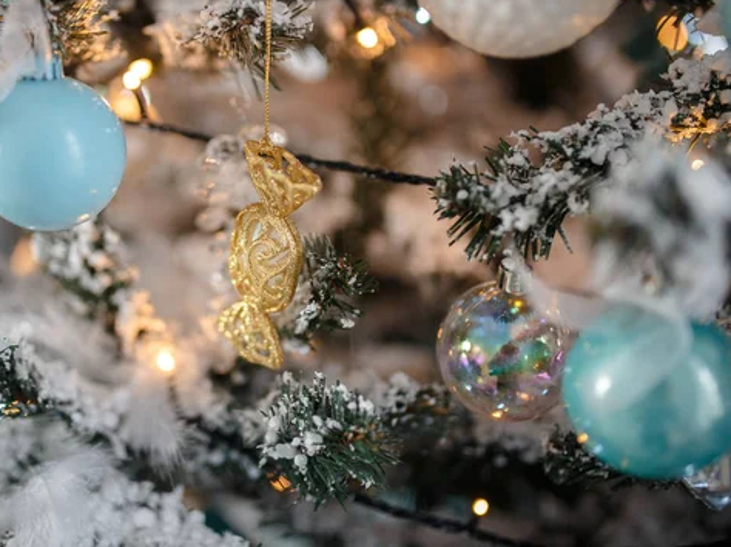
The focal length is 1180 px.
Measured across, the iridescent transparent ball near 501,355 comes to 62 mm.
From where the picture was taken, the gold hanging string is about 507 mm away.
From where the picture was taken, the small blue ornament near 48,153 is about 465 mm away.
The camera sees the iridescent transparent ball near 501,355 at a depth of 518 mm.
